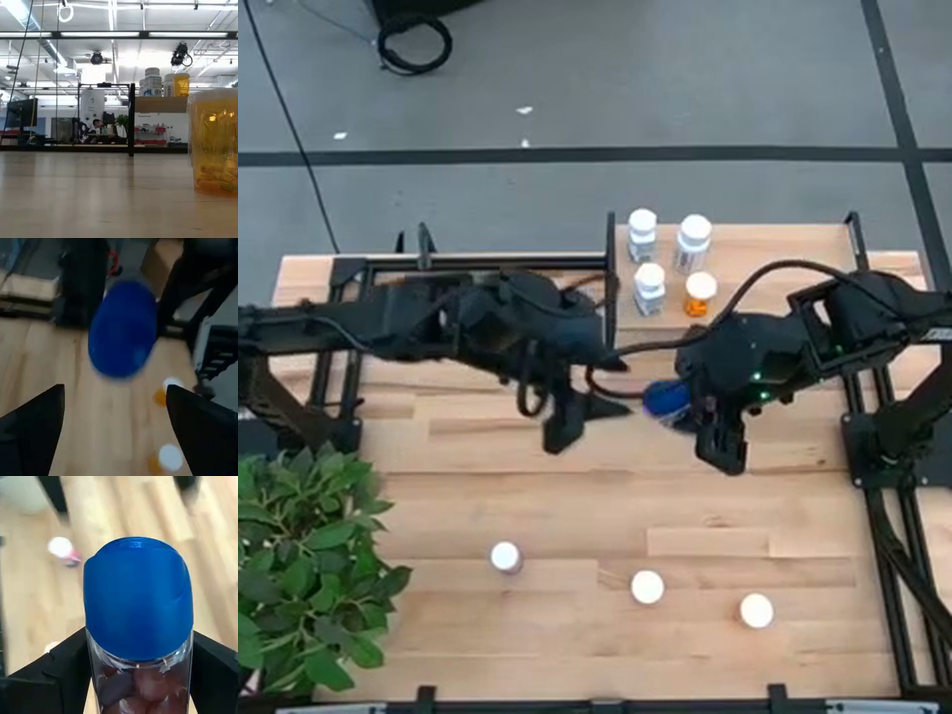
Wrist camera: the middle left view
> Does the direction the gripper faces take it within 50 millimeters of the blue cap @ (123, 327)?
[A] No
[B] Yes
[B] Yes
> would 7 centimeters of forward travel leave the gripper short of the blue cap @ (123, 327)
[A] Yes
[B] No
[B] No
